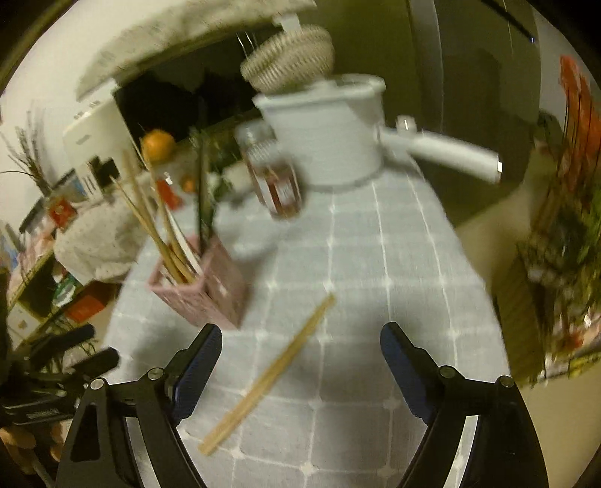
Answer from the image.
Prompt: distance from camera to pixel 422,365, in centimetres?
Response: approximately 7.5 cm

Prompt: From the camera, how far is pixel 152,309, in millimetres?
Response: approximately 308 mm

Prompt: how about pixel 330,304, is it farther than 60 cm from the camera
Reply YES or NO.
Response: NO

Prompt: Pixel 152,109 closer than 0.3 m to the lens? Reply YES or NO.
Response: NO

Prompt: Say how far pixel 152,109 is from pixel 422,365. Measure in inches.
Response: approximately 25.3 in

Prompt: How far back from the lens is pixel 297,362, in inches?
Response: approximately 8.9 in

